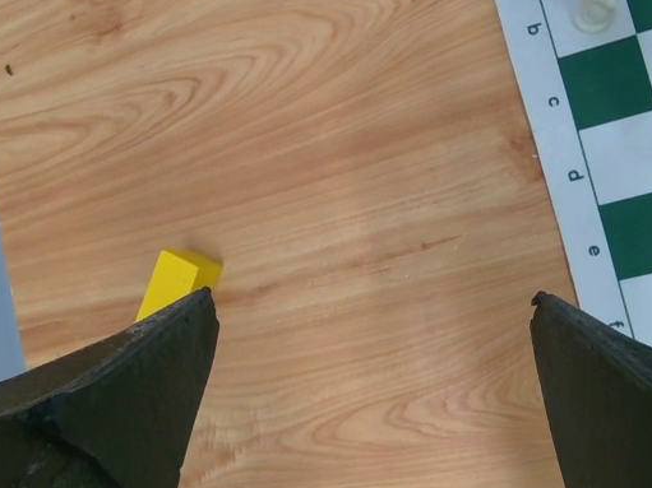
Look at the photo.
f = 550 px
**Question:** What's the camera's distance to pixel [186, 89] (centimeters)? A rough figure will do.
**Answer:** 32 cm.

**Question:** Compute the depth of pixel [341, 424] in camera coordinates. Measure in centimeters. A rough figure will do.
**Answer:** 29 cm.

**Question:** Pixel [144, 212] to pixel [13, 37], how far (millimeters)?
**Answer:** 146 mm.

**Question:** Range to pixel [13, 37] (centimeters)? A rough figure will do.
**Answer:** 36 cm.

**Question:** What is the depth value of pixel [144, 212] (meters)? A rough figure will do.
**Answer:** 0.33 m.

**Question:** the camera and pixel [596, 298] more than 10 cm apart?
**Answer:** Yep.

